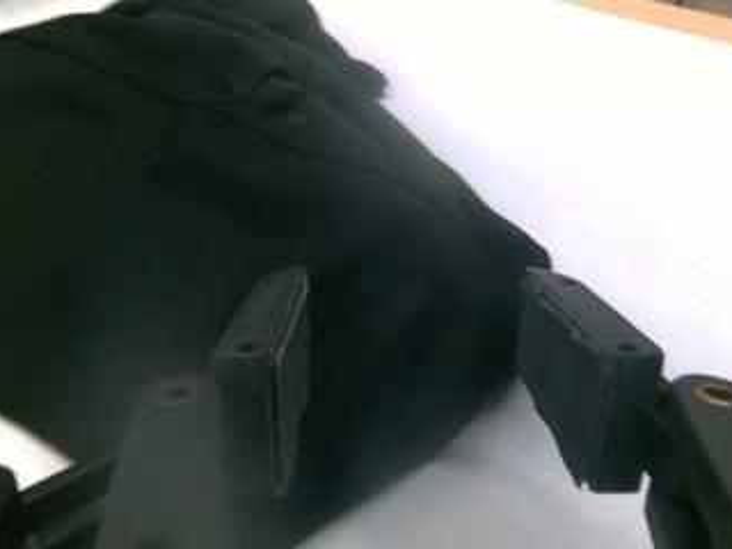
What's the camera's distance to point (x=595, y=227)?
Close to 19.4 centimeters.
closer one? point (x=287, y=422) / point (x=193, y=65)
Point (x=287, y=422) is in front.
which one closer to camera, point (x=524, y=115) or point (x=5, y=232)?
Point (x=5, y=232) is closer.
How far off is point (x=65, y=408) from whoever took this picture?
The camera is 12.8 centimeters from point (x=65, y=408).
How far from the camera would you say point (x=396, y=403) is?
Depth: 12.0 centimeters.
Give an estimate of the distance between point (x=5, y=232) and point (x=595, y=227).
~20.9 centimeters
